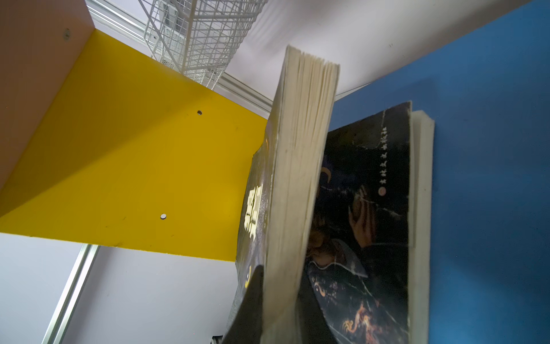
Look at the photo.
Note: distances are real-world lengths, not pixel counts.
**How much distance lies between the spot at pixel <282, 95> and the spot at pixel <244, 143>, point to point?**
Around 222 millimeters, point to point.

**Give me the depth of the spot at pixel <251, 210>.**
I'd estimate 178 millimeters.

**Can you tell how far the spot at pixel <244, 143> is from the camera?**
Roughly 286 millimeters.

**I'm wondering how far the spot at pixel <240, 71> is from the spot at pixel <98, 201>.**
Straight line: 449 millimeters.

